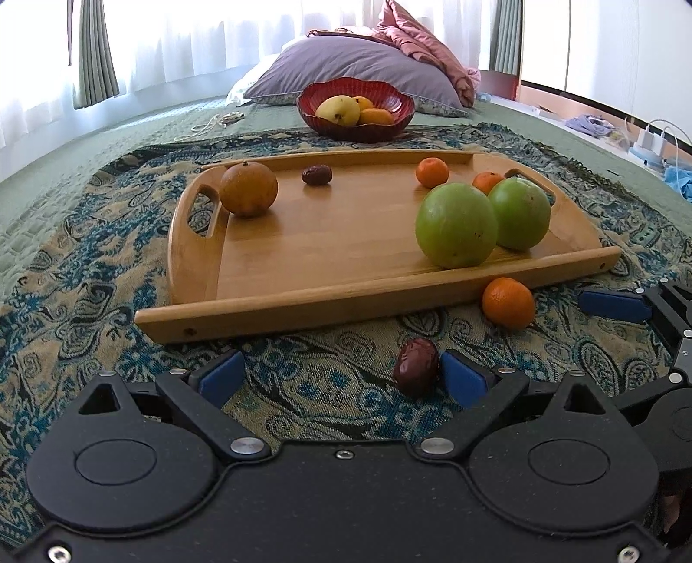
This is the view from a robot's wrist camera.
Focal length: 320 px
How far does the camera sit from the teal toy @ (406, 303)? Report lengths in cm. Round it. Not in view
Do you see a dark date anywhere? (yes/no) Yes
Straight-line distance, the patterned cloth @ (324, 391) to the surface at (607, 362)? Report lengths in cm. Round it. 18 cm
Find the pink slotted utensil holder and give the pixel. Can't see any pink slotted utensil holder
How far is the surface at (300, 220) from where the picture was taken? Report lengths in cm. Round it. 27 cm
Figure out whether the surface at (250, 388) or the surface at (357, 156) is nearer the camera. The surface at (250, 388)
